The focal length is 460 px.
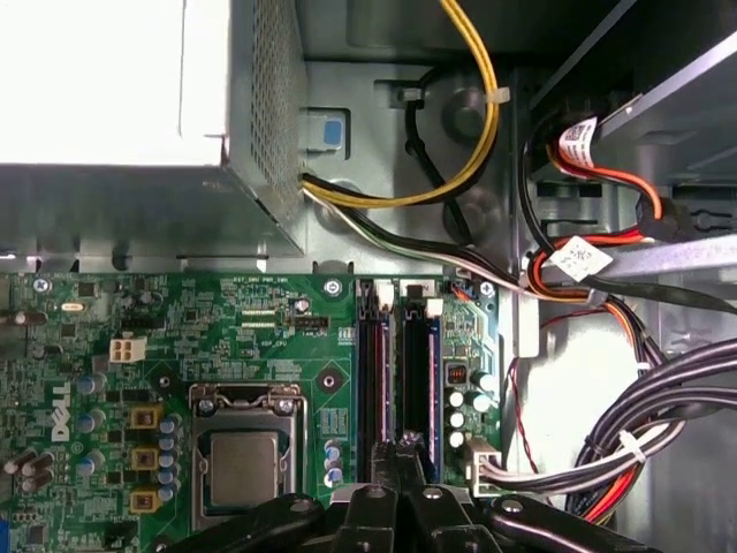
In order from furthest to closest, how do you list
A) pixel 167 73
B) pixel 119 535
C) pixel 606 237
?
pixel 119 535
pixel 606 237
pixel 167 73

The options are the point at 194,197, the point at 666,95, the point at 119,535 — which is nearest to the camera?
the point at 194,197

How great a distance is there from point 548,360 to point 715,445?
103mm

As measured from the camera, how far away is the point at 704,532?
237 millimetres

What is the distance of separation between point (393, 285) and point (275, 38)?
0.119m

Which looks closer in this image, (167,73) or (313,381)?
(167,73)

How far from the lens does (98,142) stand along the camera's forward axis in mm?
72

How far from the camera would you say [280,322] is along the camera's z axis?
213mm

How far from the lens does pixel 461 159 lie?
9.10 inches

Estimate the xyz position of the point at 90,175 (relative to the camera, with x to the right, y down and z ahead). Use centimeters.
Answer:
(-4.8, -1.8, 7.8)

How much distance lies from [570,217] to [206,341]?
0.186 meters

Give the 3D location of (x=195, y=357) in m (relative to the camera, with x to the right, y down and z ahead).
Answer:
(-0.079, 0.034, 0.210)

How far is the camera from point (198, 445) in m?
0.203

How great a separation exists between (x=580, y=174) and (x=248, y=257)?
0.483 ft

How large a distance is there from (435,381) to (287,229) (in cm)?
9.4

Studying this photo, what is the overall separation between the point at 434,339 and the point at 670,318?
0.305 ft

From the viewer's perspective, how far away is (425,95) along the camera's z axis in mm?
231

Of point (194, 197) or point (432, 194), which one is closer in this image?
point (194, 197)

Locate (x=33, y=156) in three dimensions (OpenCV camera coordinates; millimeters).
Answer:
(-53, -20, 71)

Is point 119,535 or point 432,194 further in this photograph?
point 119,535

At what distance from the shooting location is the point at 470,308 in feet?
0.712

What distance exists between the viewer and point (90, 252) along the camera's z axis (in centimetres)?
20.6

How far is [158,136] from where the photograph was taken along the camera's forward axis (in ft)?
0.237
